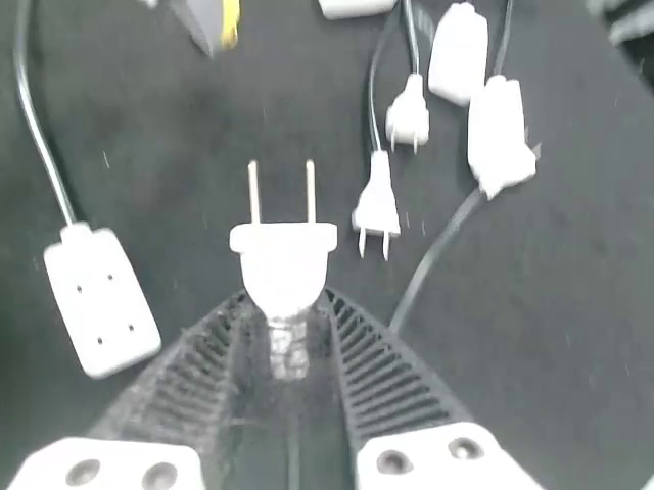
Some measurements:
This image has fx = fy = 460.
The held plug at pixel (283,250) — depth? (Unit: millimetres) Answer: roughly 113 millimetres
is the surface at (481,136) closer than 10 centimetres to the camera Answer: nope
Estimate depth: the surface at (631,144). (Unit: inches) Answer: roughly 13.1 inches
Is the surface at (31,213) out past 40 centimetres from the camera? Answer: nope
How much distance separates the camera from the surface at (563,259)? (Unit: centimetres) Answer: roughly 28.4 centimetres
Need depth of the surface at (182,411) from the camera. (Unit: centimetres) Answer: roughly 8.5 centimetres
